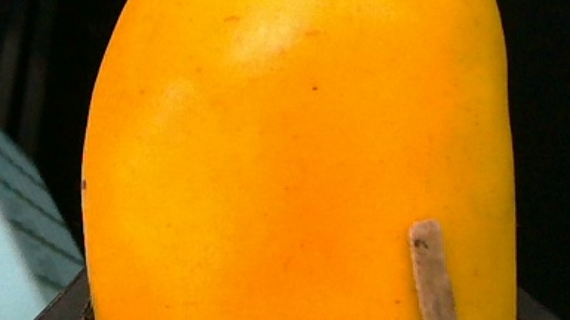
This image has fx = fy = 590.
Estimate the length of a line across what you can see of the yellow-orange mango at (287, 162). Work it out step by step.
Actual span ≈ 5.3 cm
Opposite edges: (83, 162), (513, 162)
Span in the image = 513 - 83 = 430 px
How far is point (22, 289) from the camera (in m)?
0.161
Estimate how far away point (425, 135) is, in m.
0.065
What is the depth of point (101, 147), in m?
0.074
